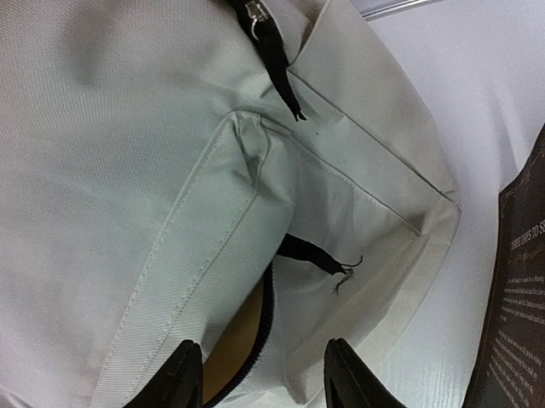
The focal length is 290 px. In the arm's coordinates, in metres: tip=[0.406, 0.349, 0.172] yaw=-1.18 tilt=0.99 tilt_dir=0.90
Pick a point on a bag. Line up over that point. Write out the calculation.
Bag: at (153, 170)
Where the gripper would land: (390, 320)
Offset right in the picture ≈ -0.046 m
Offset up in the picture ≈ 0.074 m
Picture right, in the arm's axes = (cos(yaw), sin(yaw)) = (cos(-1.18), sin(-1.18)) = (0.381, -0.925)
Picture up, in the arm's axes = (-sin(yaw), cos(yaw)) = (0.925, 0.381)
Move = offset right × picture right + offset up × picture up = -0.046 × (0.381, -0.925) + 0.074 × (0.925, 0.381) = (0.051, 0.071) m
Goal = tip + move = (0.406, 0.349) + (0.051, 0.071) = (0.457, 0.420) m
Length of the move = √(0.051² + 0.071²) = 0.087 m
Lined up already (within 0.02 m)? 0.087 ≥ 0.02, so no
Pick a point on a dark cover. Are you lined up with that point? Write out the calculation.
Dark cover: at (515, 297)
Where the gripper would land: (390, 320)
Offset right in the picture ≈ 0.104 m
Offset up in the picture ≈ 0.005 m
Picture right, in the arm's axes = (cos(yaw), sin(yaw)) = (cos(-1.18), sin(-1.18)) = (0.381, -0.925)
Picture up, in the arm's axes = (-sin(yaw), cos(yaw)) = (0.925, 0.381)
Move = offset right × picture right + offset up × picture up = 0.104 × (0.381, -0.925) + 0.005 × (0.925, 0.381) = (0.044, -0.094) m
Goal = tip + move = (0.406, 0.349) + (0.044, -0.094) = (0.450, 0.255) m
Length of the move = √(0.044² + (-0.094)²) = 0.104 m
Lined up (within 0.02 m)? 0.104 ≥ 0.02, so no
